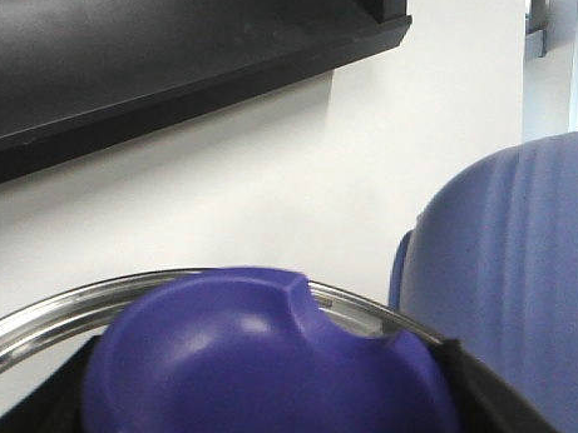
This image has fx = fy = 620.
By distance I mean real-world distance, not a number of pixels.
Prompt: The spot at pixel 292,262 is how far from the spot at pixel 470,379?
Response: 44.7 cm

Prompt: Is it more than 65 cm from the camera to the spot at pixel 272,219?
Response: no

Prompt: Tell me the distance between the spot at pixel 549,180 and the spot at pixel 114,84.
Response: 21.0 cm

Prompt: What's the distance from my viewpoint to the spot at pixel 549,180?
Response: 21.4 cm

Prompt: How far from the camera would you say the spot at pixel 470,379 is?
Response: 9.2 cm

Prompt: how far apart the spot at pixel 326,344 and the spot at pixel 272,219
Response: 40.7 cm

Prompt: Would you say the spot at pixel 326,344 or the spot at pixel 292,262 is farther from the camera?
Response: the spot at pixel 292,262

Prompt: How far away does the spot at pixel 114,84 sit from the point where this was shot?
Response: 31.2 cm

